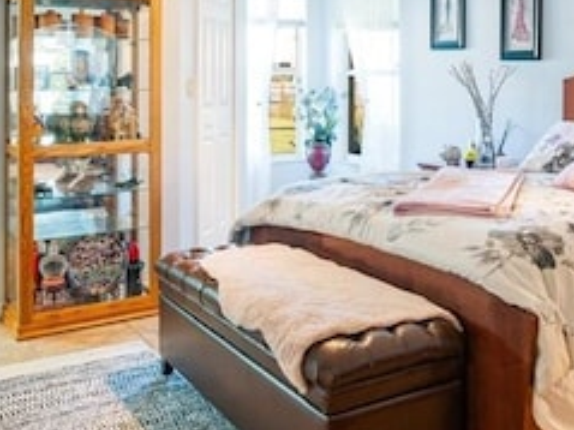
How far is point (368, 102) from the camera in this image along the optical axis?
6335 millimetres

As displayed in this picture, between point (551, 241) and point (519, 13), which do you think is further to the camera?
point (519, 13)

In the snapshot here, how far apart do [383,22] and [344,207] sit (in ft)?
11.1

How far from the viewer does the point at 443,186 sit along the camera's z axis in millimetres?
3211

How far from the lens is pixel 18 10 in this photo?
3727 millimetres

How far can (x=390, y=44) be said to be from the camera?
237 inches

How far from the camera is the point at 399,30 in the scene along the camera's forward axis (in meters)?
5.92

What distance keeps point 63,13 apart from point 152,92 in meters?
0.62

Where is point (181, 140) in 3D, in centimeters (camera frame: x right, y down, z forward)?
(-63, -46, 452)

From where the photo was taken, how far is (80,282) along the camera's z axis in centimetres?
409

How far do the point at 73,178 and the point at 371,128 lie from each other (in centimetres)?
296

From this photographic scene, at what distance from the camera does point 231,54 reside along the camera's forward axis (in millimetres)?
5214

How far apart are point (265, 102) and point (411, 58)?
4.48 feet

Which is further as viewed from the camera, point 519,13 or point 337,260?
point 519,13

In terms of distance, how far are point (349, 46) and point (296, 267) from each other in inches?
158

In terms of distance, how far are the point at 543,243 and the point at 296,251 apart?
107 cm

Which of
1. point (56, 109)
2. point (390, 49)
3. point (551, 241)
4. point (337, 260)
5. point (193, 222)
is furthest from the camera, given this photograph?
point (390, 49)

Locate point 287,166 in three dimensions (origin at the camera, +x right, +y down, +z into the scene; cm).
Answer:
(1, -47, 695)

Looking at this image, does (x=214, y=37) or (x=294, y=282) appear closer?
(x=294, y=282)

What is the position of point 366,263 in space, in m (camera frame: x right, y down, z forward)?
(0.31, 0.17, 2.91)

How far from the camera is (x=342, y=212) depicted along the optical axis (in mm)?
3085

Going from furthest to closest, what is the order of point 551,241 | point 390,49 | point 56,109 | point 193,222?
1. point 390,49
2. point 193,222
3. point 56,109
4. point 551,241

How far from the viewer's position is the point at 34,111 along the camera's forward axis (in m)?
3.83
